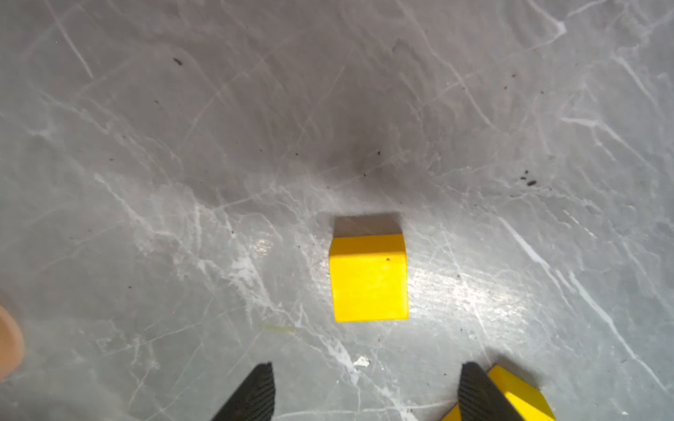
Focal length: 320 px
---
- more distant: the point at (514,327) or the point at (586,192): point at (514,327)
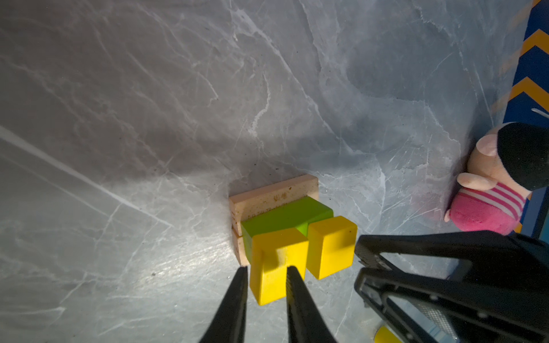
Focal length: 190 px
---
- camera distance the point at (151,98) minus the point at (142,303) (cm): -2.1
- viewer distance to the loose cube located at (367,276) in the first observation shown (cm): 12.3
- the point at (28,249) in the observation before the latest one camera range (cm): 15.5
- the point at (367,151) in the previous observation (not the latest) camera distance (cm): 12.2
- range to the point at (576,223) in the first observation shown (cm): 12.1
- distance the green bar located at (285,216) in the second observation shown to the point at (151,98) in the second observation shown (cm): 10.9
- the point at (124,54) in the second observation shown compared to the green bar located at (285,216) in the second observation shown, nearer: point at (124,54) in the second observation shown
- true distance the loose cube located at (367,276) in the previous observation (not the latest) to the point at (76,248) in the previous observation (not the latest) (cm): 12.9
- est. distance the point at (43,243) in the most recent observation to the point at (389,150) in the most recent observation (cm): 29.6
